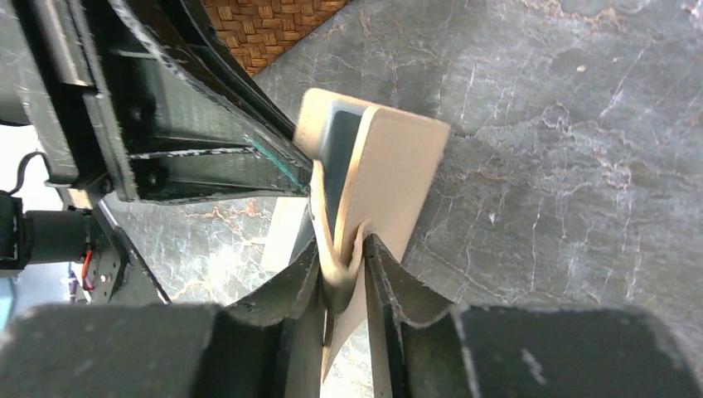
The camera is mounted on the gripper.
[INFO] distant one of the surface at <79, 192>, the surface at <549, 171>: surface at <549, 171>
[INFO] farther from viewpoint the surface at <425, 67> vs the surface at <629, 332>: surface at <425, 67>
[INFO] distance between the surface at <549, 171> and the surface at <81, 181> (centimeters): 19.5
[INFO] the surface at <587, 249> depth estimate (centimeters): 15.1
[INFO] the surface at <383, 58> to the surface at <81, 181> depth separation (centimeters): 7.8
[INFO] Euclidean the surface at <587, 249>–the surface at <425, 67> (centimeters): 12.1
[INFO] measured distance the surface at <629, 332> to the surface at <79, 192> (centimeters): 16.5
